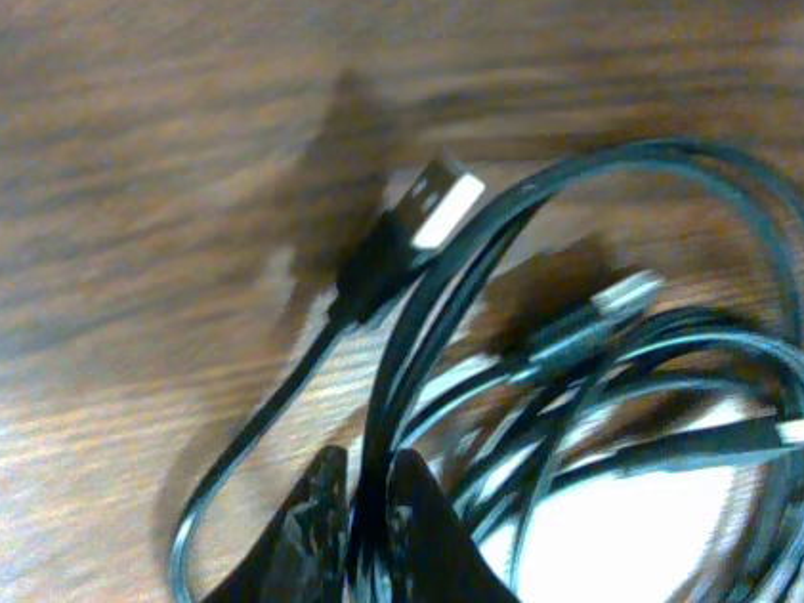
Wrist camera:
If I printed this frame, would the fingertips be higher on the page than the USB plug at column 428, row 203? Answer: no
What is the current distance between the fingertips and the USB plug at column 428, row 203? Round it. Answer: 5 centimeters
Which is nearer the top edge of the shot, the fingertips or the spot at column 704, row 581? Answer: the fingertips
